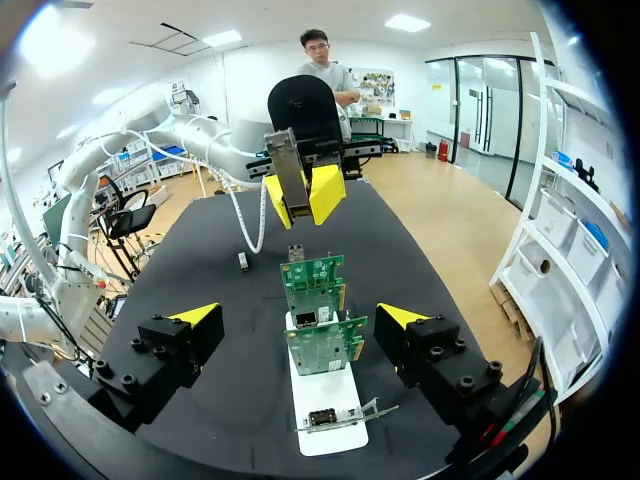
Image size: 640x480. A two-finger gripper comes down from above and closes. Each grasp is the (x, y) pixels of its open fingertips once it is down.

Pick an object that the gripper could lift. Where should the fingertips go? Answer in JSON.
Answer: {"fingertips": [[278, 340], [373, 337]]}

